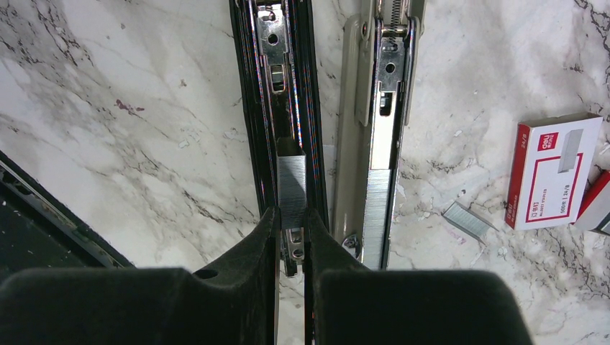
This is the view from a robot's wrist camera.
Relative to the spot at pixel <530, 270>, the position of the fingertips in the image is higher.
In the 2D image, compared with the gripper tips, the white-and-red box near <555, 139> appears higher.
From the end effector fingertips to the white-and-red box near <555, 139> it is 14.9 centimeters.
